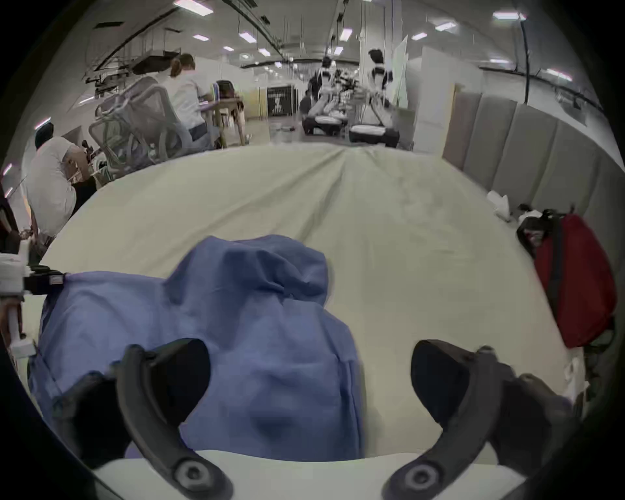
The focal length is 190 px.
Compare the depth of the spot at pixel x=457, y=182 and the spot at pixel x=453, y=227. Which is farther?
spot at pixel x=457, y=182

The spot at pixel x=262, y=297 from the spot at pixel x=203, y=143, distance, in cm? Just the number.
146.4

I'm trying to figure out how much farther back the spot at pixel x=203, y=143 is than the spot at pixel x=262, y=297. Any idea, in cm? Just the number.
91.1

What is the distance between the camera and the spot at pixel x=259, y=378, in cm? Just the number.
11.3

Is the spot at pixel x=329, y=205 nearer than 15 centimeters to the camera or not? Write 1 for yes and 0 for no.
0

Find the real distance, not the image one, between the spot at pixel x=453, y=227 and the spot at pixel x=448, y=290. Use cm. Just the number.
15.6

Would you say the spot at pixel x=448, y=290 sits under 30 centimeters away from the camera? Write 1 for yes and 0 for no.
1

